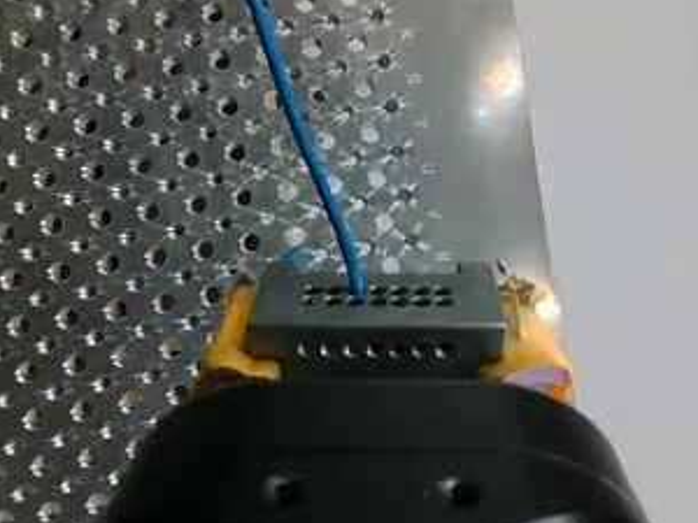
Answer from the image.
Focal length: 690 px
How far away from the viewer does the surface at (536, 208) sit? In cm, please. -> 31.0
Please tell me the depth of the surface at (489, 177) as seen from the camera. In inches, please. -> 12.2
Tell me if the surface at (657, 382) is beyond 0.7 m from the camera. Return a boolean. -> false
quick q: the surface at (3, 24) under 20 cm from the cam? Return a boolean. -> false
